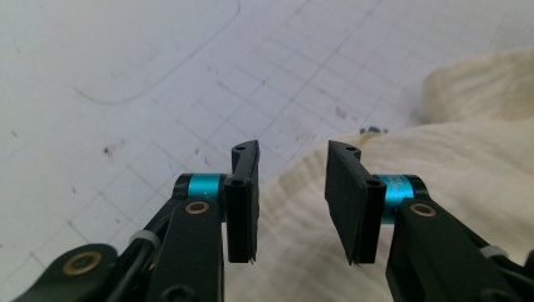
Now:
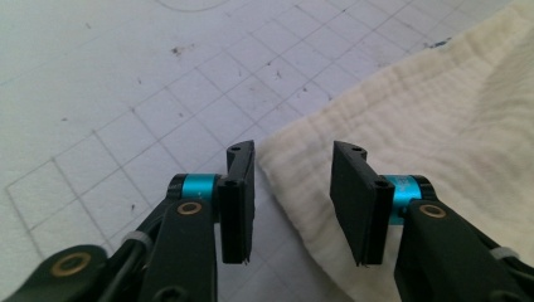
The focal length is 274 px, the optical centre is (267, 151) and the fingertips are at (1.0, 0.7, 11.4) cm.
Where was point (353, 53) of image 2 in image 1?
[273, 129]
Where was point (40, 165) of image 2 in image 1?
out of view
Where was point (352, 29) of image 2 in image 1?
[271, 102]
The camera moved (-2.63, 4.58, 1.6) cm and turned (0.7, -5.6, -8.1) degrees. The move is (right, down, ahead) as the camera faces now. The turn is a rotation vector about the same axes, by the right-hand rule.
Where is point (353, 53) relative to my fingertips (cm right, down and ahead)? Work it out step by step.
In image 1: (273, 129)
Lens distortion: small
Without the rotation = (273, 129) rotated by (-0.7, 5.6, 8.1) degrees = (303, 135)
Parallax in y = 135 - 53 = 82 px
Pixels from centre = 135 - 151 = -16 px
Depth = (focal length × move down - pixels from centre × move ahead) / parallax = (274 × 4.58 - (-16) × 1.6) / 82 = (1254.92 - (-25.6)) / 82 = 1280.52 / 82 = 15.6 cm
Right of the camera = (x - centre x) × depth / focal length = (353 - 267) × 15.6 / 274 = 4.9 cm
Down from the camera = (y - centre y) × depth / focal length = (53 - 151) × 15.6 / 274 = -5.6 cm
From the fingertips = (right, down, depth) - fingertips = (4.9, -5.6, 15.6) - (1.0, 0.7, 11.4) = (3.9, -6.3, 4.2) cm
If I closed now, would that point be between the fingertips? no
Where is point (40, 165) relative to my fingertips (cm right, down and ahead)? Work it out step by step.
In image 1: out of view, so can't triangulate
Depth ≈ 11.9 cm
Right of the camera = (x - centre x) × depth / focal length = (40 - 267) × 11.9 / 274 = -9.9 cm
Down from the camera = (y - centre y) × depth / focal length = (165 - 151) × 11.9 / 274 = 0.6 cm
From the fingertips = (right, down, depth) - fingertips = (-9.9, 0.6, 11.9) - (1.0, 0.7, 11.4) = (-10.9, -0.1, 0.5) cm
If I closed now, would that point be between the fingertips? no
